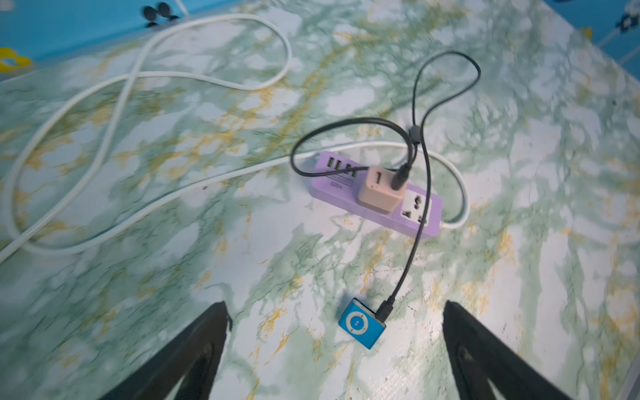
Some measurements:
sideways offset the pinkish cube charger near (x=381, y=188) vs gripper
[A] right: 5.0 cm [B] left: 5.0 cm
A

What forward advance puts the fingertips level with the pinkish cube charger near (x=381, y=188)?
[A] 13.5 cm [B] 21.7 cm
A

